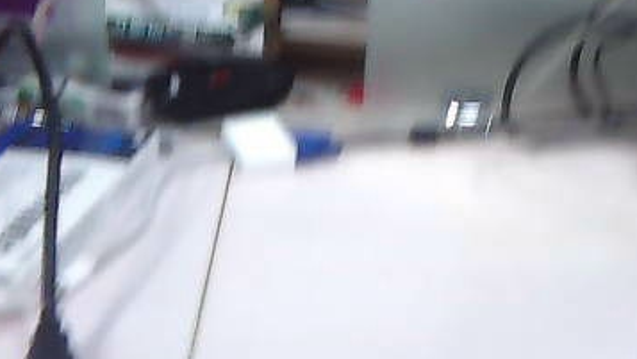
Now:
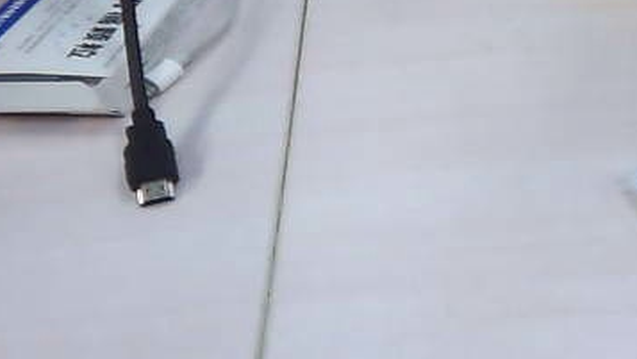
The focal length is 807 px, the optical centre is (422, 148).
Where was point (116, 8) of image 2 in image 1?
[36, 206]
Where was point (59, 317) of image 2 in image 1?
out of view
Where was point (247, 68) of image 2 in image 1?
[158, 274]
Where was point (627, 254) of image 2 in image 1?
out of view
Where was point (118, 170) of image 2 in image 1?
out of view
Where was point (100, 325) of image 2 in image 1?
out of view
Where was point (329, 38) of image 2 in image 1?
[242, 250]
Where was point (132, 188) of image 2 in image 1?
out of view
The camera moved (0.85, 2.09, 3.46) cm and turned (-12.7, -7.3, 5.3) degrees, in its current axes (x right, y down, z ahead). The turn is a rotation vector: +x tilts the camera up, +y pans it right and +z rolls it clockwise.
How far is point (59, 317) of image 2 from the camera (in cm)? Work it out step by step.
Same point in image 1: out of view, so can't triangulate
Depth by eye ≈ 29.0 cm
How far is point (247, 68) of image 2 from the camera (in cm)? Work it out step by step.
Same point in image 1: (158, 274)
Lens distortion: small
With the camera's turn undone = (158, 274) rotated by (12.7, 7.3, -5.3) degrees = (275, 111)
Parallax in y = 111 − 68 = 43 px
Pixels from centre = 111 − 148 = -37 px
Depth = (focal length × move down − pixels from centre × move ahead) ÷ parallax = (807 × 2.09 − (-37) × 3.46) ÷ 43 = (1686.63 − (-128.02)) ÷ 43 = 1814.65 ÷ 43 = 42.2 cm
